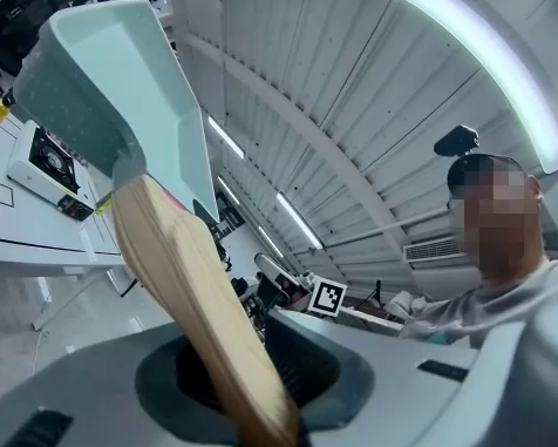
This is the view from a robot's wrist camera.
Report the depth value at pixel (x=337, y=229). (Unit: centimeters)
Around 310.4 cm.

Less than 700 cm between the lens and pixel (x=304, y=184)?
Yep

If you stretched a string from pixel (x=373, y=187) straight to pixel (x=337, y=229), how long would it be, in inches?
I get 48.0 in.

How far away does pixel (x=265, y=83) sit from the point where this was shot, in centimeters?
It's 206.3 cm away.

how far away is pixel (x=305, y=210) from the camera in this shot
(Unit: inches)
I'd estimate 140.5 in.

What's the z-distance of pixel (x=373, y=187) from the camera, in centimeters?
About 200.7 cm.

